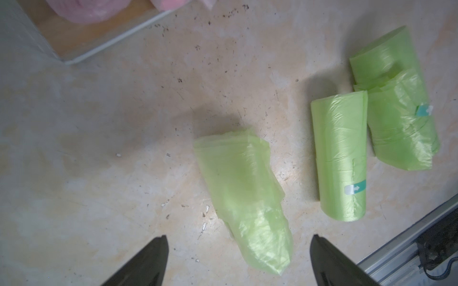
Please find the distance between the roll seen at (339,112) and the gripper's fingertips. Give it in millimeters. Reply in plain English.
The Euclidean distance from the gripper fingertips to the roll seen at (339,112) is 144 millimeters.
